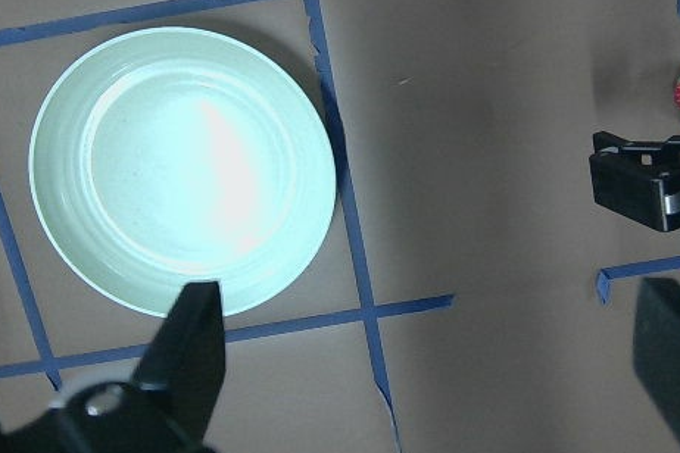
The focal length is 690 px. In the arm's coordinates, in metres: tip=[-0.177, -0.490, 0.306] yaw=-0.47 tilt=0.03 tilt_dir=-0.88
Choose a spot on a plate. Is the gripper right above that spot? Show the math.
Plate: pixel (183, 169)
Where the gripper would land: (391, 88)
Offset right in the picture ≈ -0.141 m
Offset up in the picture ≈ -0.051 m
Picture right, in the arm's axes = (cos(yaw), sin(yaw)) = (cos(-0.47), sin(-0.47)) = (0.892, -0.453)
Picture up, in the arm's axes = (-sin(yaw), cos(yaw)) = (0.453, 0.892)
Move = offset right · picture right + offset up · picture up = -0.141 · (0.892, -0.453) + (-0.051) · (0.453, 0.892) = (-0.149, 0.018) m
Target = tip + move = (-0.177, -0.490) + (-0.149, 0.018) = (-0.326, -0.472) m
Distance to move = √((-0.149)² + 0.018²) = 0.150 m
Lined up (within 0.02 m)? 0.150 ≥ 0.02, so no
